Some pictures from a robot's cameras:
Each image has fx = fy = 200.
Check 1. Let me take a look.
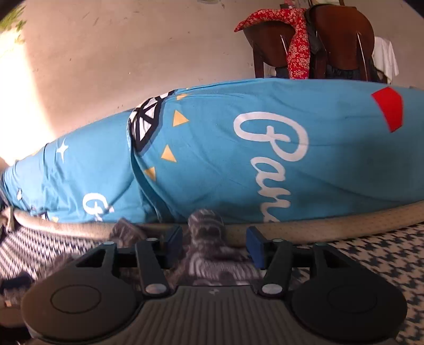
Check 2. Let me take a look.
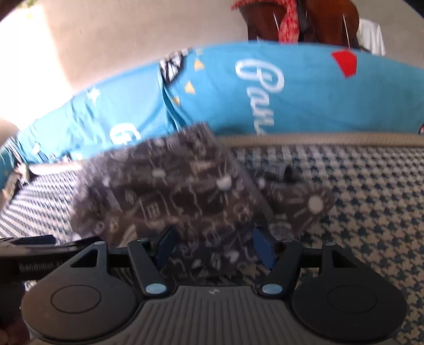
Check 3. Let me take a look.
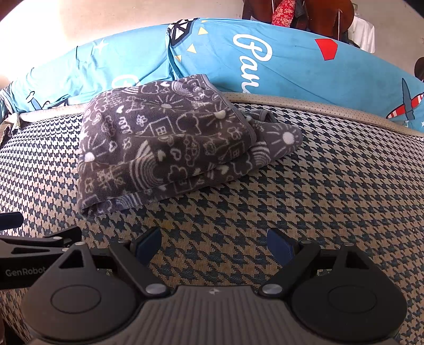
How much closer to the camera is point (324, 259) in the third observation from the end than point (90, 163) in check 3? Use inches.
5.6 inches
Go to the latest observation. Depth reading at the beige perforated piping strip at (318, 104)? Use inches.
14.3 inches
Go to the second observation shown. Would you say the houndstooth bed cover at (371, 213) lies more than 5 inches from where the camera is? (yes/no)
yes
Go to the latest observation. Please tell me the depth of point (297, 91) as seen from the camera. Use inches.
14.4 inches
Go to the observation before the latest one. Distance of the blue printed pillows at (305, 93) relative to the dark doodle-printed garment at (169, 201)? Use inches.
11.1 inches
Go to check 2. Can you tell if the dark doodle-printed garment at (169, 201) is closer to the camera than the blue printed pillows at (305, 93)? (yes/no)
yes
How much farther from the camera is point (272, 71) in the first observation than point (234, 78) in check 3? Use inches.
29.3 inches
